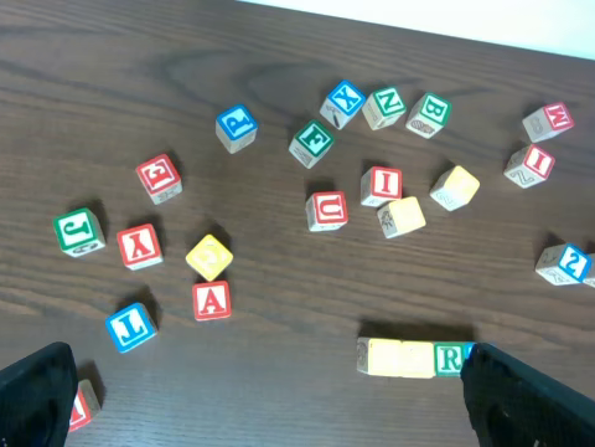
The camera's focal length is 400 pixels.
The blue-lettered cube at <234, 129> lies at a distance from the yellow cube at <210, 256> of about 12.0 cm.
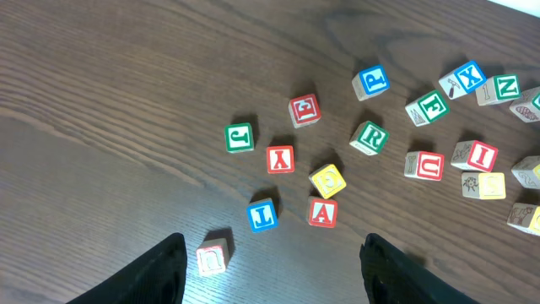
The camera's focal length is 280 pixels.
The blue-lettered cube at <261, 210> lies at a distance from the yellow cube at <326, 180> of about 8.1 cm.
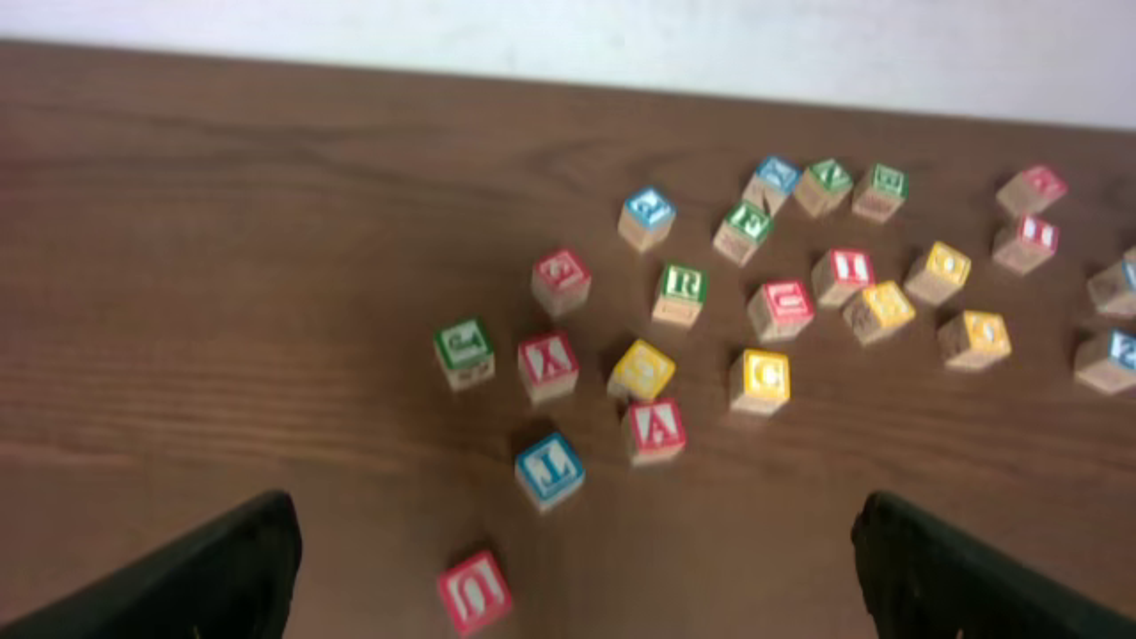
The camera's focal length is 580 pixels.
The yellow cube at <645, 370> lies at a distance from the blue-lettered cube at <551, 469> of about 8.6 cm.
